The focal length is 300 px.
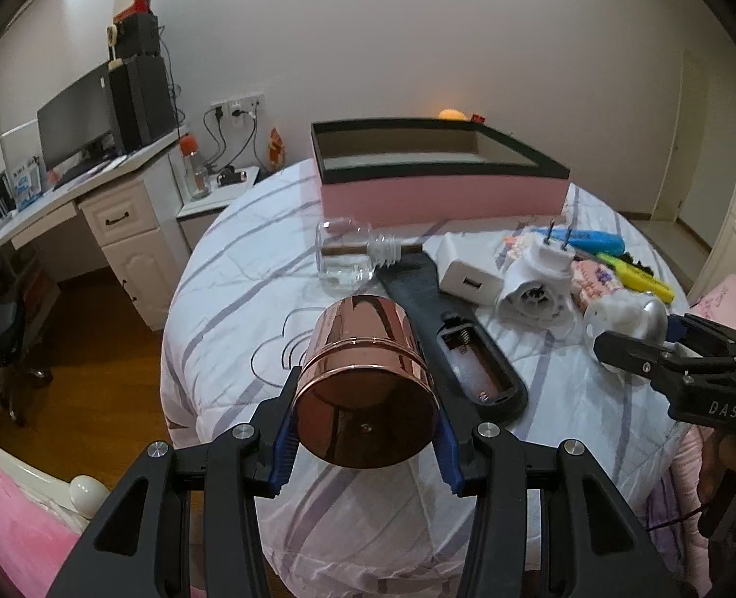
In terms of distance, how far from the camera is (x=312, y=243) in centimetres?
24.5

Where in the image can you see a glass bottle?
(344, 256)

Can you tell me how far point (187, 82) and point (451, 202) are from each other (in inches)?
53.39

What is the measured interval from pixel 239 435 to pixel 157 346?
1.297m

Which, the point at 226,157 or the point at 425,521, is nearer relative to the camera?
the point at 425,521

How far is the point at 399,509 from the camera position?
104 mm

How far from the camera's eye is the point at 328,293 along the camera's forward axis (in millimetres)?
200

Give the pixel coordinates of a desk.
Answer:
(93, 200)

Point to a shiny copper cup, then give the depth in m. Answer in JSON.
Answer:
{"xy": [367, 386], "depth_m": 0.081}

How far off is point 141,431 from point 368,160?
110.4 cm

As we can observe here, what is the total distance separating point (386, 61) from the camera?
1019 millimetres

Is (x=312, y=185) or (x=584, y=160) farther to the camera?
(x=584, y=160)

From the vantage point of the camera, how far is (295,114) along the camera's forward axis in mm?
1124

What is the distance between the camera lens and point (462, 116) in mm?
1084

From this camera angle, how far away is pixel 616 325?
0.129m

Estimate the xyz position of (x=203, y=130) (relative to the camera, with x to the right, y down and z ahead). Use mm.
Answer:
(-738, -761, 1046)

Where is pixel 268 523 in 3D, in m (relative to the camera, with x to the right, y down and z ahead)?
(-0.045, 0.104, 0.104)

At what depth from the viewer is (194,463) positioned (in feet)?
0.209

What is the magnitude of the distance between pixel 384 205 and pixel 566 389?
0.667ft

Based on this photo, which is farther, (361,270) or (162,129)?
(162,129)
